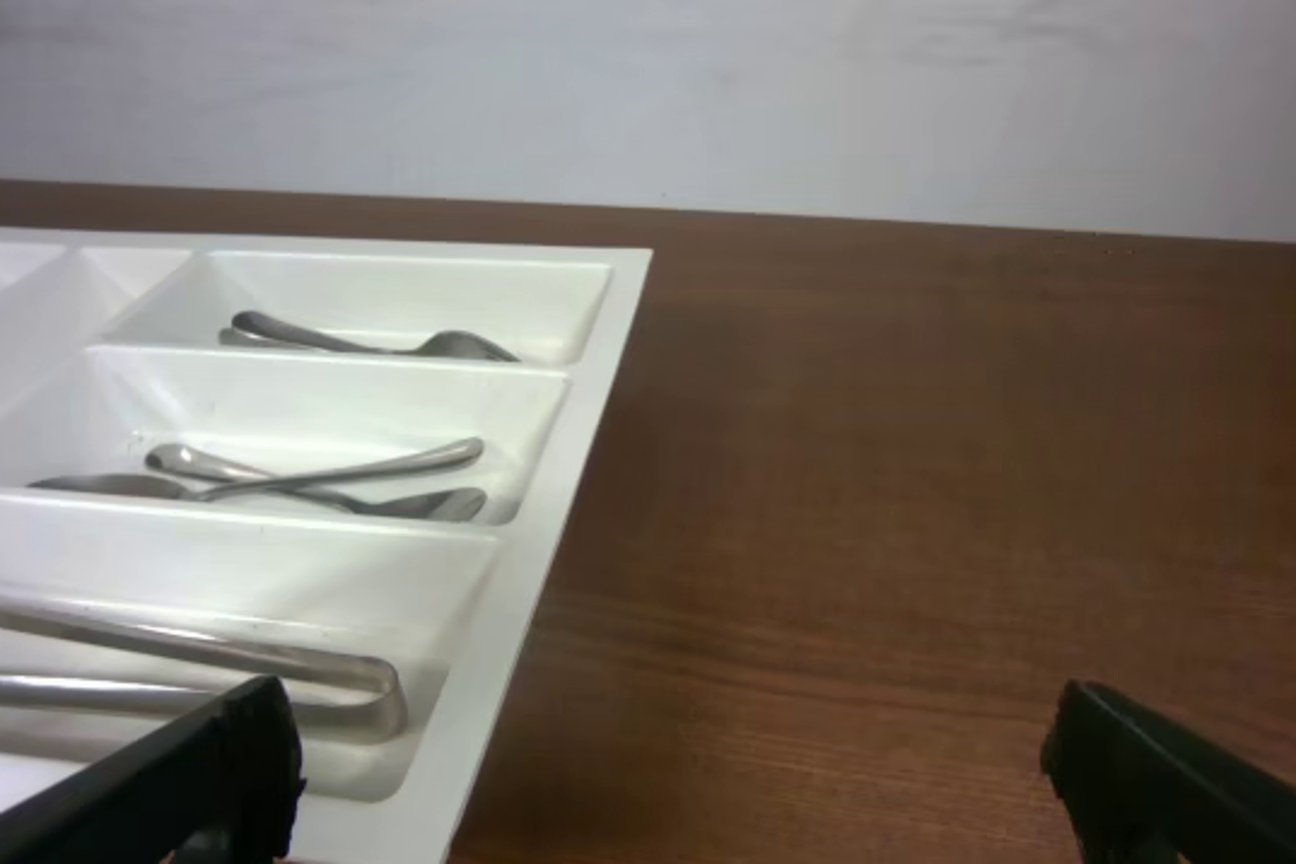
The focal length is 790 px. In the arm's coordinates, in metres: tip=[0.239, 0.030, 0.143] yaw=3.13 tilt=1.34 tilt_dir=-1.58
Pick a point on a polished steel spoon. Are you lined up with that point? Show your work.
Polished steel spoon: at (450, 457)
Where the gripper would land if lowered vertically: below the image
Error right in the image ≈ -0.106 m
Error up in the image ≈ 0.227 m
Image right, in the arm's axes = (cos(yaw), sin(yaw)) = (cos(3.13), sin(3.13)) = (-1.000, 0.012)
Image up, in the arm's axes = (-sin(yaw), cos(yaw)) = (-0.012, -1.000)
Move = error right × image right + error up × image up = -0.106 × (-1.000, 0.012) + 0.227 × (-0.012, -1.000) = (0.103, -0.228) m
Target = tip + move = (0.239, 0.030) + (0.103, -0.228) = (0.342, -0.198) m
Distance to move = √(0.103² + (-0.228)²) = 0.250 m
Lined up (within 0.02 m)? 0.250 ≥ 0.02, so no
